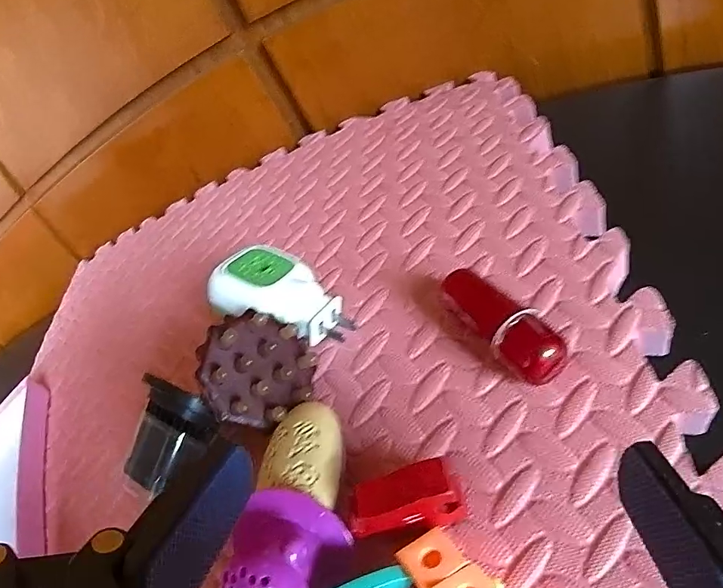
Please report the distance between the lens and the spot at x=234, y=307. 252 mm
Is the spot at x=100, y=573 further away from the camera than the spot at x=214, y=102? nope
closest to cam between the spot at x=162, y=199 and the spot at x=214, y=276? the spot at x=214, y=276
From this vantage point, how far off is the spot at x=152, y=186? 504 mm
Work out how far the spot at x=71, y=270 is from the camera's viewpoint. 590 mm
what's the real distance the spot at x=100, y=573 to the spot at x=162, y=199 520 mm
